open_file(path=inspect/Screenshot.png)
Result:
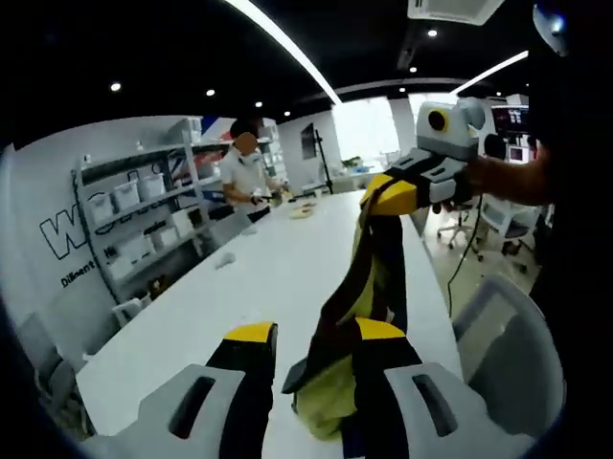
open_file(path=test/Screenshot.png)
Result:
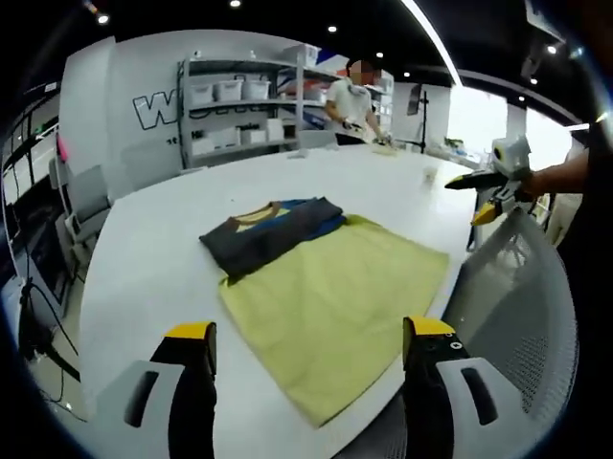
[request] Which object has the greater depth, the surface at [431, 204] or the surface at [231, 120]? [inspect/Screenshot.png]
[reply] surface at [231, 120]
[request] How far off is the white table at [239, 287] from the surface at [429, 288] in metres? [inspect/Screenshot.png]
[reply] 0.69
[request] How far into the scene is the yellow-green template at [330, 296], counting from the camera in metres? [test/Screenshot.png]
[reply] 0.27
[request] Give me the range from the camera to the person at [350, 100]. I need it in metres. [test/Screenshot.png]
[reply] 1.59
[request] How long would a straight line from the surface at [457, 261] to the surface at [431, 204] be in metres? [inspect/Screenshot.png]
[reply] 2.04
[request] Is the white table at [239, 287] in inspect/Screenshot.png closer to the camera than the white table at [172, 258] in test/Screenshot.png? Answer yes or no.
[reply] no
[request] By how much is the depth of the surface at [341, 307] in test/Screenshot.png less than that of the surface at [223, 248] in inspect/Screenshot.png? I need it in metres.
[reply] 1.01
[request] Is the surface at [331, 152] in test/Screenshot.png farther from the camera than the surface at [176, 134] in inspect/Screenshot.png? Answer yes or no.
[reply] no
